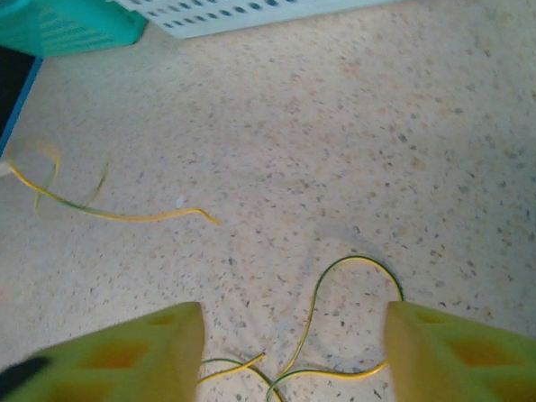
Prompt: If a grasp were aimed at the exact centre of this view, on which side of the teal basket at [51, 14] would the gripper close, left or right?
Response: right

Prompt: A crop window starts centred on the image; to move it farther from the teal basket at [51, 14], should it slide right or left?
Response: right

